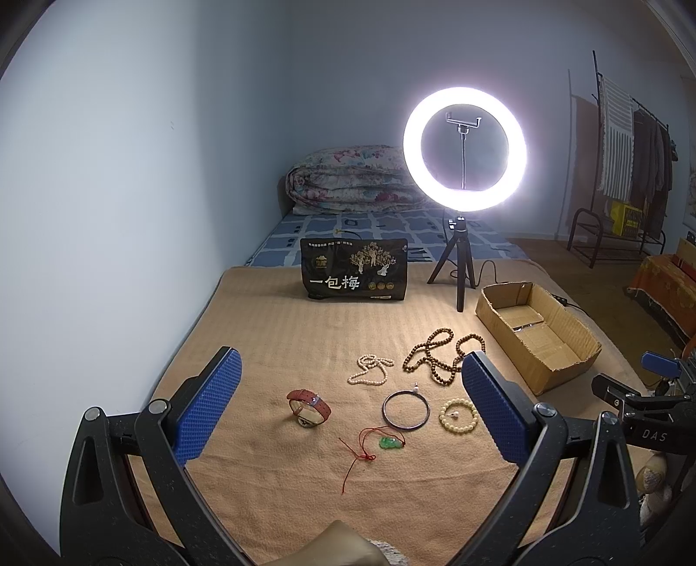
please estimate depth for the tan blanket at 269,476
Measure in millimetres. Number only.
261
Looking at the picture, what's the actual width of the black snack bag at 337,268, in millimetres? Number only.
130
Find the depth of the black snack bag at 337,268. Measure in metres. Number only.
0.598
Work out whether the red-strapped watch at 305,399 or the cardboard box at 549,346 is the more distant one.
cardboard box
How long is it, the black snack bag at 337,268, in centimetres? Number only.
23.6
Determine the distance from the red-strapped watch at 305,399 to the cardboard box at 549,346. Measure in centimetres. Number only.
47.4
